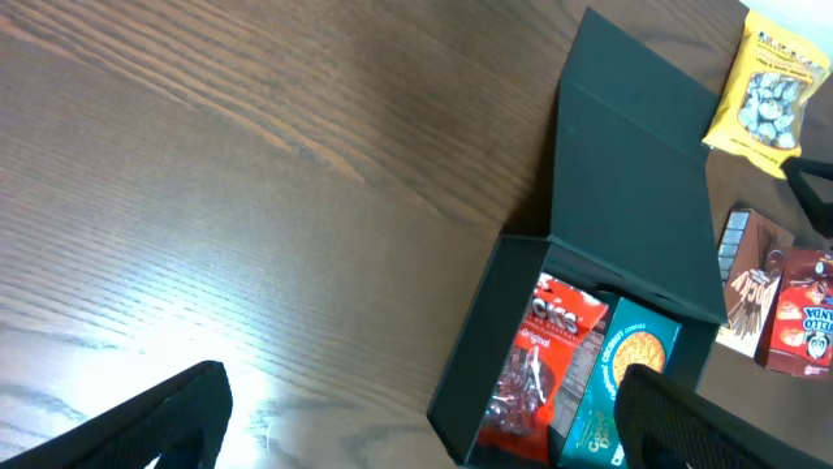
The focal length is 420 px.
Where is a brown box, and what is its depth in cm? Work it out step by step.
Pixel: (756, 241)
Endpoints: (725, 346), (763, 217)
Size in the image = √((763 − 725)² + (346 − 217)²) = 134 px
Actual size ≈ 14.8 cm
Depth = focal length × actual size / size in the image = 420 × 14.8 / 134 = 46.4 cm
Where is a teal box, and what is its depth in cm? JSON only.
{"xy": [643, 331], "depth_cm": 38.8}
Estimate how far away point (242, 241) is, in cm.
33.5
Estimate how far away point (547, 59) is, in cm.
40.2
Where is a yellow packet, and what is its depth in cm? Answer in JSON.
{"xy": [778, 73], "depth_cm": 46.3}
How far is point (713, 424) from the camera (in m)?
0.065
